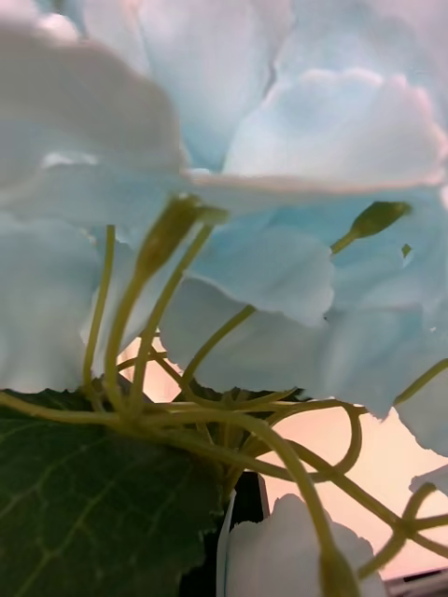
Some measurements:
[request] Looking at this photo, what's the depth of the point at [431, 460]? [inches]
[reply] about 19.0 inches
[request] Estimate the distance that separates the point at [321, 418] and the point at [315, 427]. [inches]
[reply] about 0.5 inches
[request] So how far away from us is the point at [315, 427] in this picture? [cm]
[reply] about 44.6 centimeters
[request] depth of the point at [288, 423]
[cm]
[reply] about 43.8 centimeters
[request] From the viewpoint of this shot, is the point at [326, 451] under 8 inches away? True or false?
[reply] false
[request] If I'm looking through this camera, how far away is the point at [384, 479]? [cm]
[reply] about 47.7 centimeters
